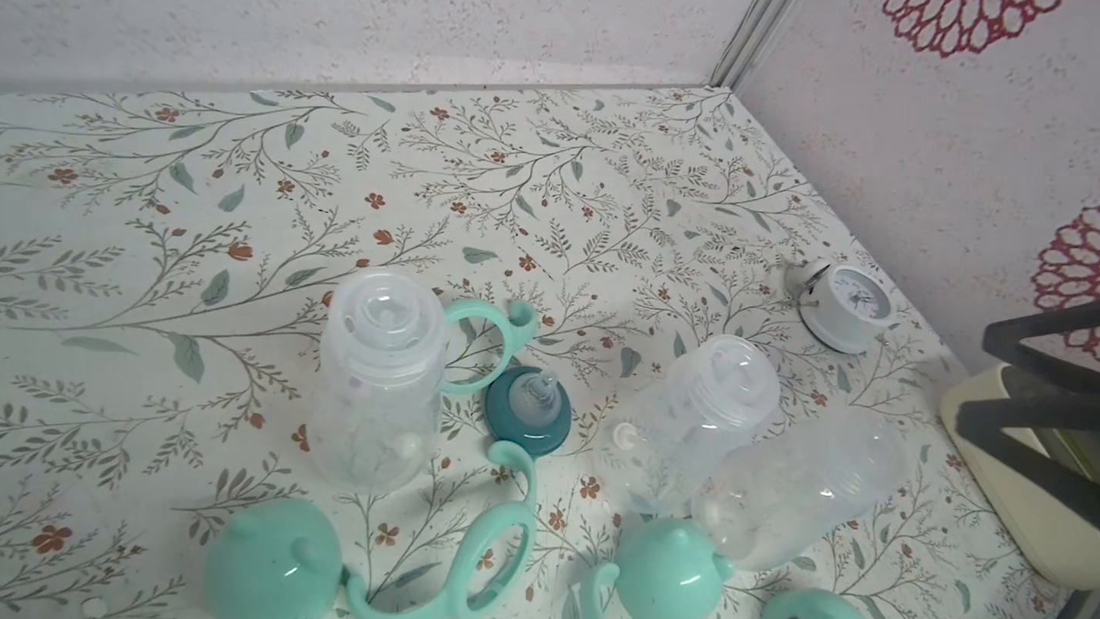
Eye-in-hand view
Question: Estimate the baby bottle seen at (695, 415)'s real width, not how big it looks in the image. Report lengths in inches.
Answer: 2.4

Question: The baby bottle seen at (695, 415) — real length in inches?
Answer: 5.4

